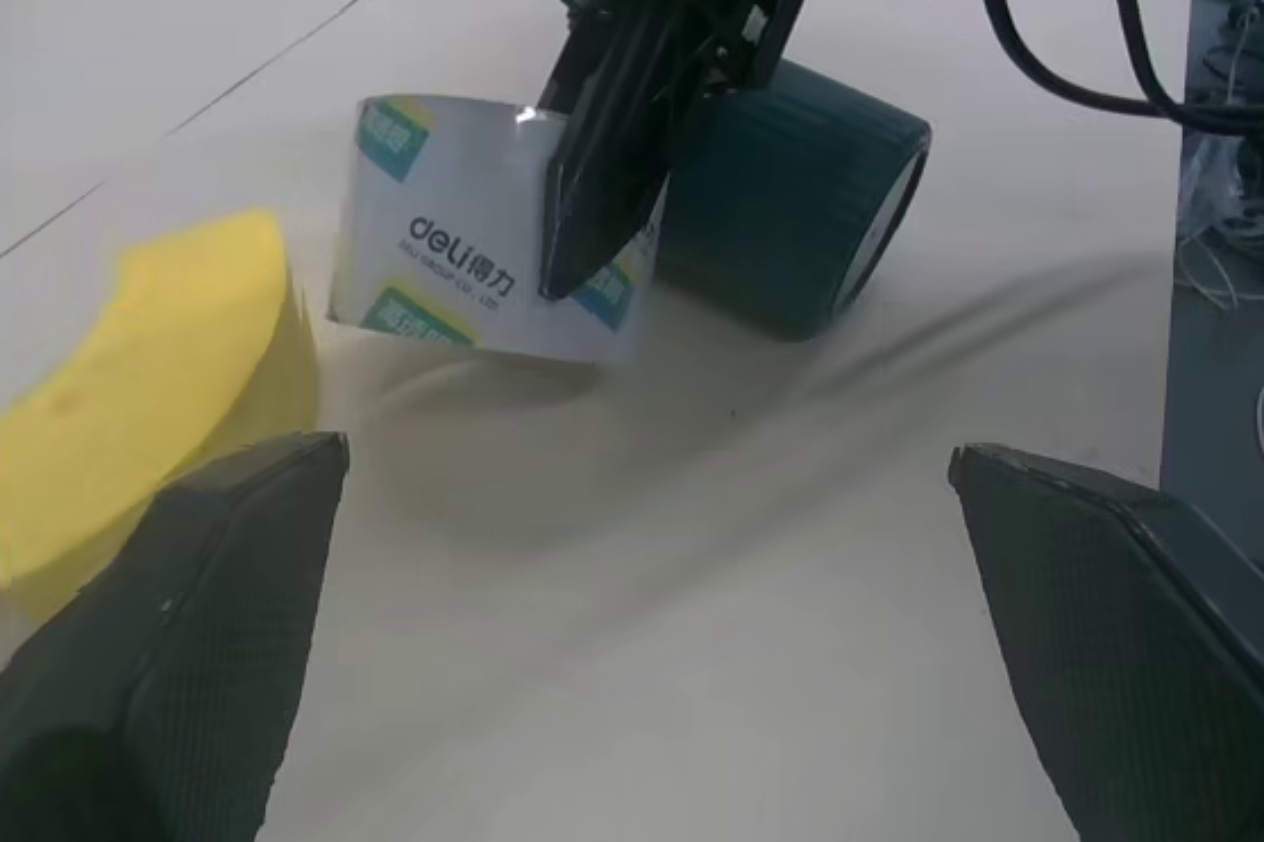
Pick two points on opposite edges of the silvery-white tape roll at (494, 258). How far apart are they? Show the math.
Real size ≈ 6.4 cm
Endpoints: (480, 349), (519, 107)
Size in the image = √((519 - 480)² + (349 - 107)²) = 245 px
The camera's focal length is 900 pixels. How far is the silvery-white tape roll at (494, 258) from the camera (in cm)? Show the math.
Distance = focal length × real size / size in the image = 900 × 6.4 / 245 = 23.5 cm
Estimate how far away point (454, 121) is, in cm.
23.2
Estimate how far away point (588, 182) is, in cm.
23.1
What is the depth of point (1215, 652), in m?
0.061
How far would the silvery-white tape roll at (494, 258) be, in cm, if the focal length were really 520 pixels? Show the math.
Distance = focal length × real size / size in the image = 520 × 6.4 / 245 = 13.6 cm
